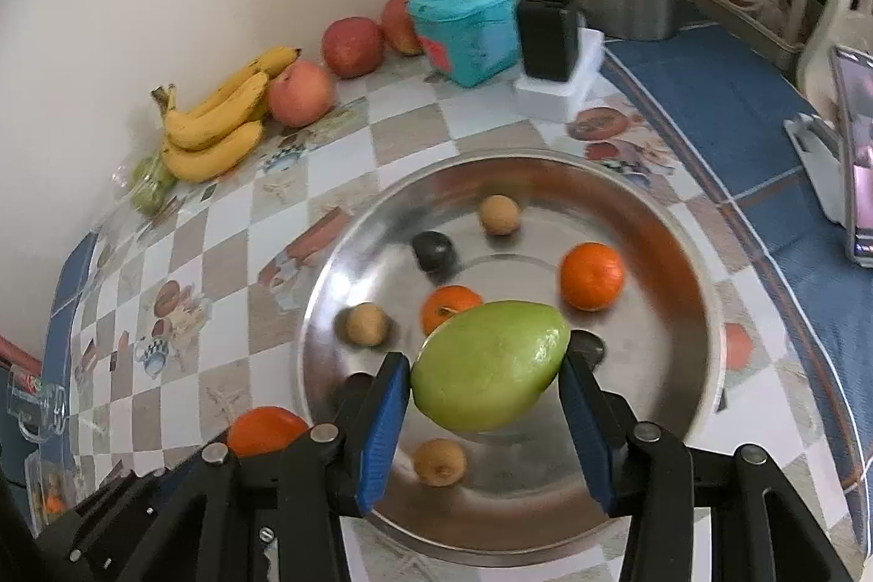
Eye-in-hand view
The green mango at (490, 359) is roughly 5 centimeters across.
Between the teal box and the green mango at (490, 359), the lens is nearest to the green mango.
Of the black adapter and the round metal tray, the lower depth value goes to the round metal tray.
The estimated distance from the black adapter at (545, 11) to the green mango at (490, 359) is 23 centimeters.
